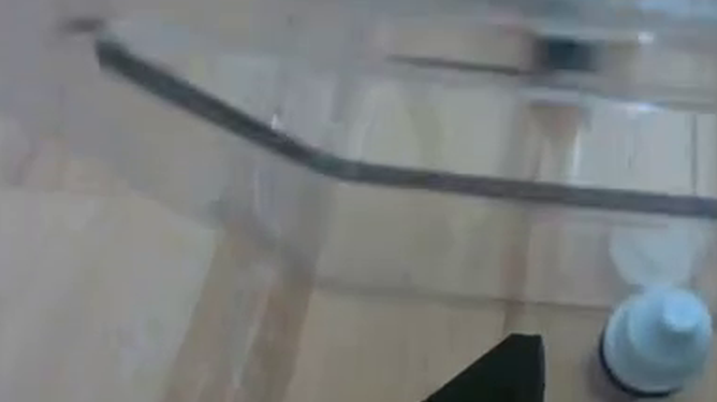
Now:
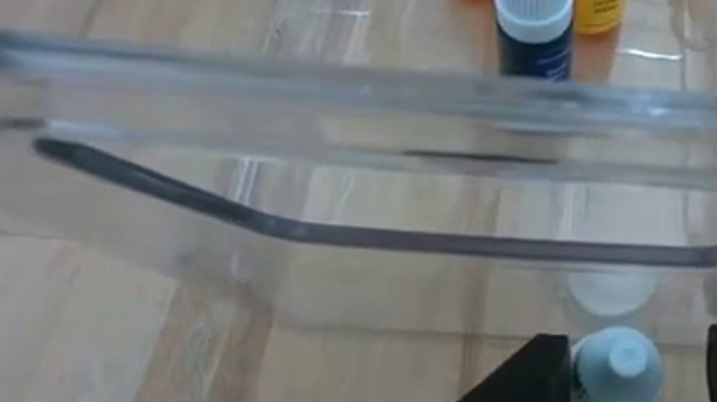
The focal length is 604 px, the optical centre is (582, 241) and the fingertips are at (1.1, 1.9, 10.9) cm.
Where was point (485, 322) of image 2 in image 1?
[527, 286]
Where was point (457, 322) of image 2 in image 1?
[498, 286]
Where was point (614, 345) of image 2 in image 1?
[667, 300]
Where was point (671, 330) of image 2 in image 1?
[712, 300]
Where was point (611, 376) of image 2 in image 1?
[662, 331]
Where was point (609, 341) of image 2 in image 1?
[660, 297]
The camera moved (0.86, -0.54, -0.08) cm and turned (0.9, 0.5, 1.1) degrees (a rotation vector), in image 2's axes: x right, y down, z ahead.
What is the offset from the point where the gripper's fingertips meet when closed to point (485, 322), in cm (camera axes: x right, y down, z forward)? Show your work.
Same point in image 1: (527, 286)
Lens distortion: small
With the camera's turn undone = (527, 286) rotated by (-0.9, -0.5, -1.1) degrees = (523, 297)
Disparity in x = 523 - 485 = 38 px
Pixels from centre = 523 - 582 = -59 px
Depth = (focal length · move right - pixels from centre · move ahead) / disparity = (604 · 0.86 - (-59) · (-0.08)) / 38 = (519.44 - 4.72) / 38 = 514.72 / 38 = 13.5 cm
Right of the camera = (x - centre x) · depth / focal length = (485 - 582) · 13.5 / 604 = -2.2 cm
Down from the camera = (y - centre y) · depth / focal length = (322 - 241) · 13.5 / 604 = 1.8 cm
From the fingertips = (right, down, depth) - fingertips = (-2.2, 1.8, 13.5) - (1.1, 1.9, 10.9) = (-3.3, -0.1, 2.6) cm
Between the fingers? no
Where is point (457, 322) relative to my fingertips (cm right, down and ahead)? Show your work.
Same point in image 1: (498, 286)
Lens distortion: small
With the camera's turn undone = (498, 286) rotated by (-0.9, -0.5, -1.1) degrees = (493, 297)
Disparity in x = 493 - 457 = 36 px
Pixels from centre = 493 - 582 = -89 px
Depth = (focal length · move right - pixels from centre · move ahead) / disparity = (604 · 0.86 - (-89) · (-0.08)) / 36 = (519.44 - 7.12) / 36 = 512.32 / 36 = 14.2 cm
Right of the camera = (x - centre x) · depth / focal length = (457 - 582) · 14.2 / 604 = -2.9 cm
Down from the camera = (y - centre y) · depth / focal length = (322 - 241) · 14.2 / 604 = 1.9 cm
From the fingertips = (right, down, depth) - fingertips = (-2.9, 1.9, 14.2) - (1.1, 1.9, 10.9) = (-4.0, 0.0, 3.3) cm
Between the fingers? no
